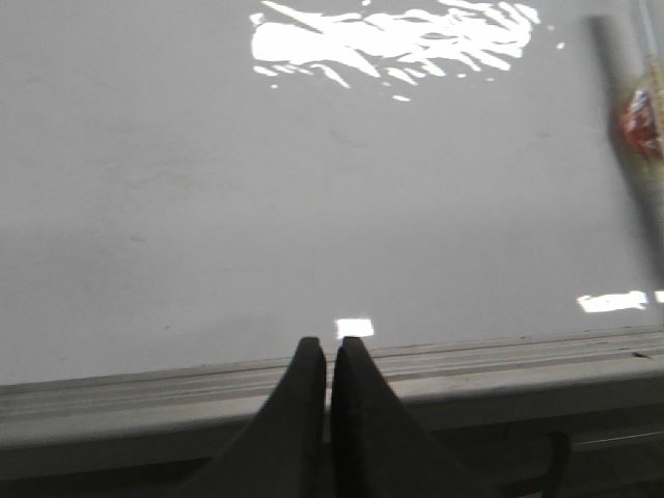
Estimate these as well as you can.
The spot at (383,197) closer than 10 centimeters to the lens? No.
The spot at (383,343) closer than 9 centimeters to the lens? No.
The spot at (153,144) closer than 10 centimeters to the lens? No.
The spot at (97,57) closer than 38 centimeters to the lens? Yes.
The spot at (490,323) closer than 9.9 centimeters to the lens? No.
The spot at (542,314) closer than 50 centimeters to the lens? Yes.
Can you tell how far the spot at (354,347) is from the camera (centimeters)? 10.7 centimeters.
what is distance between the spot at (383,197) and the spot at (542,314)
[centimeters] 8.1 centimeters.
